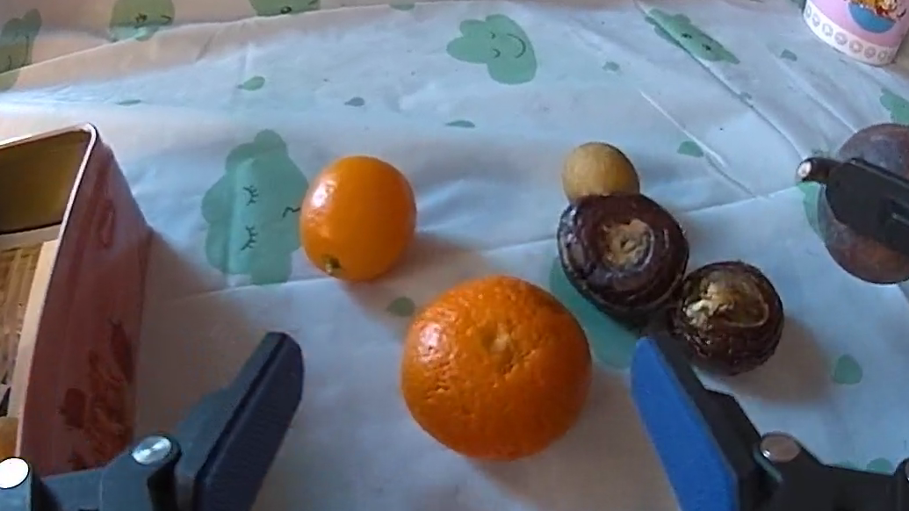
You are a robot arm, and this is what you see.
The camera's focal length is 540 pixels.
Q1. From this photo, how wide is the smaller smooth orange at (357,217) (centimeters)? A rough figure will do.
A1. Around 3 cm.

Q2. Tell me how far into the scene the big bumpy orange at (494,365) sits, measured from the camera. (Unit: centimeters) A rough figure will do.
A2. Around 11 cm.

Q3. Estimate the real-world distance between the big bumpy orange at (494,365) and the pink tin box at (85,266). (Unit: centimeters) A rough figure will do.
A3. Around 11 cm.

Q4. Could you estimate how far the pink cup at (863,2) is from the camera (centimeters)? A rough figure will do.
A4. Around 28 cm.

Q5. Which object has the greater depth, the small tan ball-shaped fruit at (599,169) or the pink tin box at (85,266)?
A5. The small tan ball-shaped fruit.

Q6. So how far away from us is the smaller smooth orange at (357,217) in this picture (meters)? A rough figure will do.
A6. Around 0.15 m.

